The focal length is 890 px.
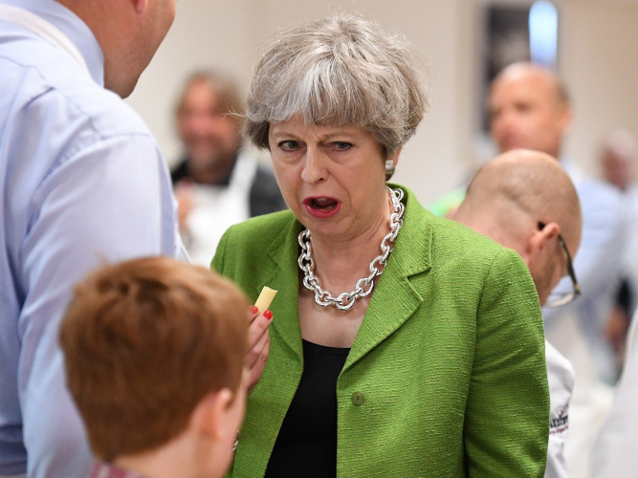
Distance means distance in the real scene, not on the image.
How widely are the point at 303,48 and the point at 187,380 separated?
998mm

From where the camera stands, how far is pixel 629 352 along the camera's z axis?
1.99 metres

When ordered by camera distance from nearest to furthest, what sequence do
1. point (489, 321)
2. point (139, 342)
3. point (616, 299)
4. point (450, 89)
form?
point (139, 342) → point (489, 321) → point (616, 299) → point (450, 89)

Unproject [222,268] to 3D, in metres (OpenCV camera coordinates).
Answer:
(-0.24, 0.07, 2.19)

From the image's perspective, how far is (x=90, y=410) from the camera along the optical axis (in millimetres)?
1210

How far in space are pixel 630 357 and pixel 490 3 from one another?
7.05 m

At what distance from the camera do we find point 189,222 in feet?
14.1

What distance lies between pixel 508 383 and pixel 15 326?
100 cm

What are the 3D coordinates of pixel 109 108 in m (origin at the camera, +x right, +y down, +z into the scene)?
(-0.34, -0.21, 1.44)

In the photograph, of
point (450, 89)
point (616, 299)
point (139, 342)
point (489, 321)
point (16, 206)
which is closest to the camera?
point (139, 342)

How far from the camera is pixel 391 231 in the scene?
2.08 m

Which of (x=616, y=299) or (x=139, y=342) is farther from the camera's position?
(x=616, y=299)

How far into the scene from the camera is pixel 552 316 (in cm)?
331

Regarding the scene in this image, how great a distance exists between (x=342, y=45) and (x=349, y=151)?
0.24 metres

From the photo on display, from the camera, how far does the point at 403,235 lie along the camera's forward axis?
2.04 metres

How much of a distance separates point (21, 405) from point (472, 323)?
3.00 feet

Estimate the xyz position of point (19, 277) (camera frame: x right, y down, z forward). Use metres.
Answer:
(-0.49, 0.06, 1.46)

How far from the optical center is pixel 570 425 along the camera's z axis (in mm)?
3478

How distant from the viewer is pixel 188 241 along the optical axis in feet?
13.9

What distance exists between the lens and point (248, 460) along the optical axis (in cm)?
193

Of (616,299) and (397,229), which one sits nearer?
(397,229)

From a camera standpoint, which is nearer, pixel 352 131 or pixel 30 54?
pixel 30 54

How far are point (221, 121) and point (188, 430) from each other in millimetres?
3448
